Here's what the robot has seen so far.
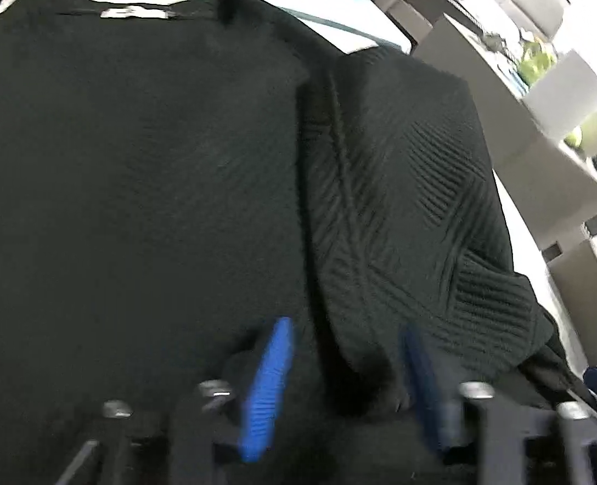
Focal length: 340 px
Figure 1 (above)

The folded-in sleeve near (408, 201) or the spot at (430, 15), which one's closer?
the folded-in sleeve near (408, 201)
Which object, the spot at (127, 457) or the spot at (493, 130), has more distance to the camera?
the spot at (493, 130)
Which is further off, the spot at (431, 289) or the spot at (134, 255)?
the spot at (431, 289)
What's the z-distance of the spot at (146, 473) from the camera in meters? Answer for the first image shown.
0.054 metres
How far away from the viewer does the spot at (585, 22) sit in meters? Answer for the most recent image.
1.980 metres
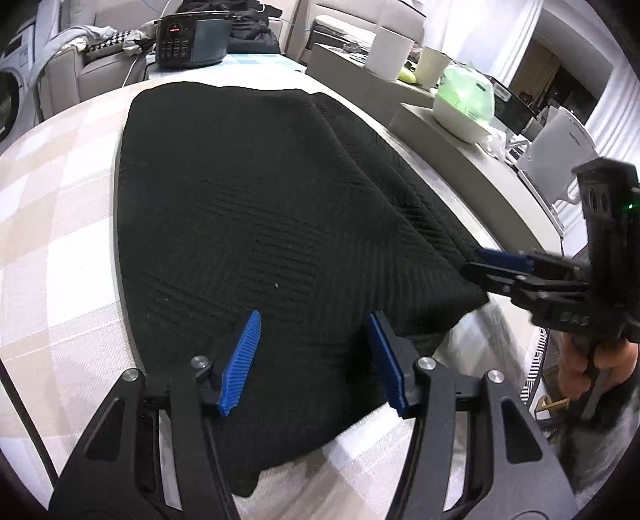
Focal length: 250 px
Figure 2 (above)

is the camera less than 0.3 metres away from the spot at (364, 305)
yes
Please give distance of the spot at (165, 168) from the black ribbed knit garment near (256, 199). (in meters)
0.092 metres
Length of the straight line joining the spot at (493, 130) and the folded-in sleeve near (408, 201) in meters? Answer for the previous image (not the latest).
0.355 metres
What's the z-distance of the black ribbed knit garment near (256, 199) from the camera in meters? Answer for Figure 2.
0.183 metres
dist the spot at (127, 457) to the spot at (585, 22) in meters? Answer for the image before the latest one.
4.256 metres
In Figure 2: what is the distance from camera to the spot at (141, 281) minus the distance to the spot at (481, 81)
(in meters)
-0.117 metres
